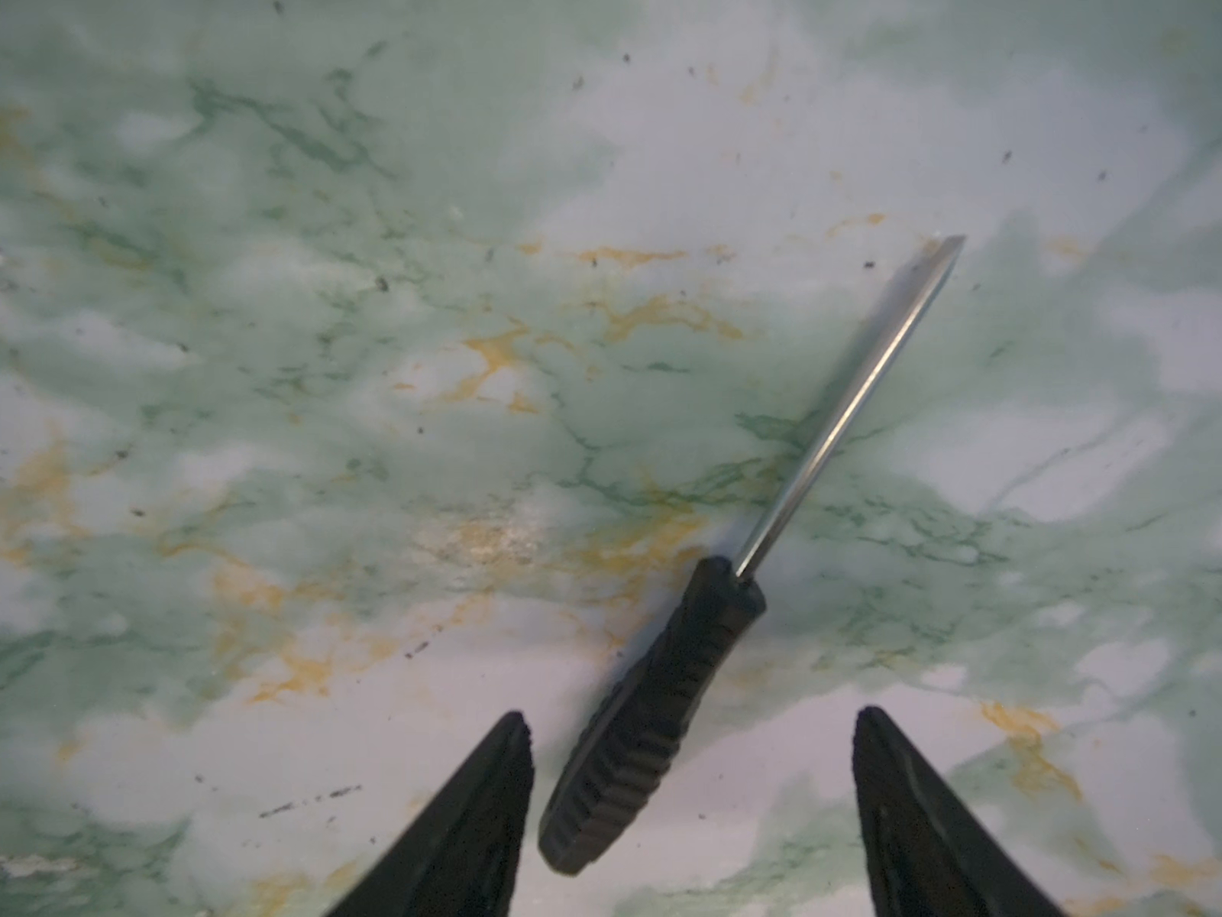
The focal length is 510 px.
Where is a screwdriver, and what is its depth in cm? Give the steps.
Pixel: (626, 750)
Edge pixels: (554, 868), (924, 260)
Apparent span = sqrt((924 - 554)^2 + (868 - 260)^2) = 712 px
Actual span: about 14.1 cm
Depth = focal length * actual span / apparent span = 510 * 14.1 / 712 = 10.1 cm
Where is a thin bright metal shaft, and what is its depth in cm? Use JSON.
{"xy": [932, 272], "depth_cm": 9.5}
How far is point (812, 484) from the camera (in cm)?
10.7
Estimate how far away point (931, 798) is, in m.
0.071
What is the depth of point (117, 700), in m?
0.118
